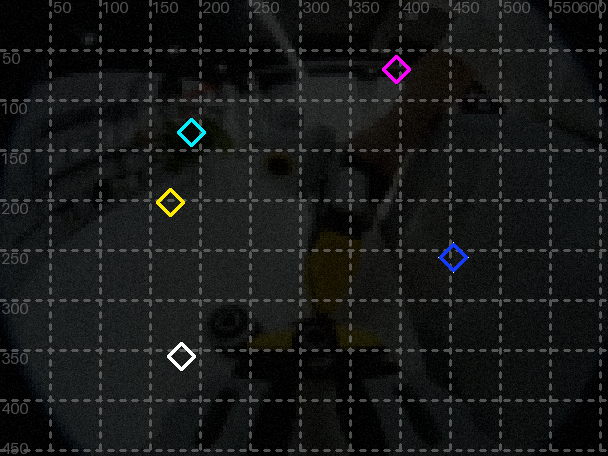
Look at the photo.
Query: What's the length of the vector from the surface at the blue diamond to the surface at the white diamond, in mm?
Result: 260
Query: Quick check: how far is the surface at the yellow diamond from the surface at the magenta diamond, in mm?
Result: 5552
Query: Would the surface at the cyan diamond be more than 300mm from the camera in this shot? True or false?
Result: true
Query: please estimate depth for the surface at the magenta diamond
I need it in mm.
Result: 3422
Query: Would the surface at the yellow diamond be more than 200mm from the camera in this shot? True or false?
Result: true
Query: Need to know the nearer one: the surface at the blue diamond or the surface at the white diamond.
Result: surface at the white diamond
